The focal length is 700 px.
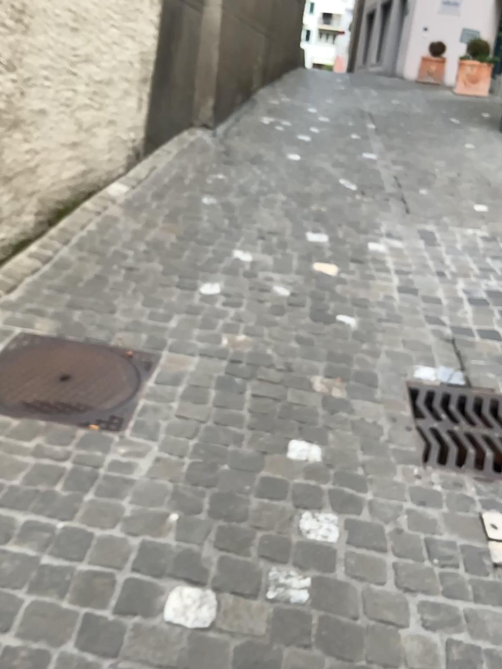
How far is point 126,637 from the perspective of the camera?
1431mm

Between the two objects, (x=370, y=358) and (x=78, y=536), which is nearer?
(x=78, y=536)

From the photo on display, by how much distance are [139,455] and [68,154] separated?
1901 millimetres

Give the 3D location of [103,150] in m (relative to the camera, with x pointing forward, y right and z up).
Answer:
(3.84, -0.81, 1.02)

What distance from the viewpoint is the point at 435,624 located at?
157 cm

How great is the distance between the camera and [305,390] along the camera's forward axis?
2.37m

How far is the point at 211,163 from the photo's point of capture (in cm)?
485

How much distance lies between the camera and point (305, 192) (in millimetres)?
4495

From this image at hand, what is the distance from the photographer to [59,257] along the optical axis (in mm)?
3083

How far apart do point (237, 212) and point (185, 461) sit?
2.26 m

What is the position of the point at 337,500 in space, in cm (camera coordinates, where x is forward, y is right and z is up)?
(189, 23, -44)

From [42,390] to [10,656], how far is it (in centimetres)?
95

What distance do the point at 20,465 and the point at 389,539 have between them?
0.97 metres

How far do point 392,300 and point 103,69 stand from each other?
6.39 feet

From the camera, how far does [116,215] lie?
11.9 feet

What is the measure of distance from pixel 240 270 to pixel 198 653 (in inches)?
80.5

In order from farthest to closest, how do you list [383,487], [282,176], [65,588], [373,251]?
[282,176]
[373,251]
[383,487]
[65,588]

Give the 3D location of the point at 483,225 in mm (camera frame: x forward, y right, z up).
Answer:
(4363, 1467, 689)

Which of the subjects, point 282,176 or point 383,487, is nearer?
point 383,487

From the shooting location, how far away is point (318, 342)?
8.88ft

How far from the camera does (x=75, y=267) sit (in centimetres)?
303

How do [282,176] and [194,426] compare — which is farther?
[282,176]

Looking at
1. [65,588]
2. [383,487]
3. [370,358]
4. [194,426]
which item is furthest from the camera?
[370,358]
